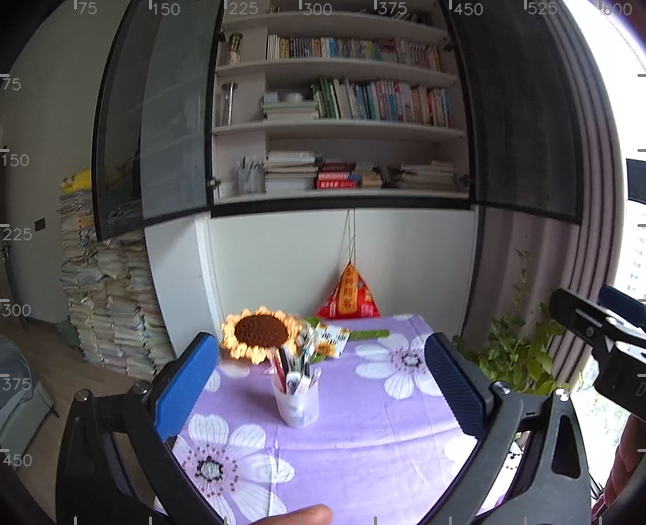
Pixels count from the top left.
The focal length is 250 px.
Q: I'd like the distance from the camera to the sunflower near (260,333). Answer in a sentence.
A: Measured from the camera, the sunflower near (260,333) is 547 mm away.
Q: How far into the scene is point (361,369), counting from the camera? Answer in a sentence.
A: From the lens, point (361,369) is about 517 mm away.
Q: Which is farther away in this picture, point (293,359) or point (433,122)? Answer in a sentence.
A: For point (293,359) versus point (433,122), the deeper object is point (433,122).
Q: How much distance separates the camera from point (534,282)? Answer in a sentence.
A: In this image, the depth of point (534,282) is roughly 624 mm.
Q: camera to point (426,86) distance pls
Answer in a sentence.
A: Relative to the camera, point (426,86) sits at a depth of 859 mm.
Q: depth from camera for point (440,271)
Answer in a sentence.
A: Point (440,271) sits 938 mm from the camera.
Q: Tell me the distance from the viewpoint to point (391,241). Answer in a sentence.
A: From the lens, point (391,241) is about 884 mm away.
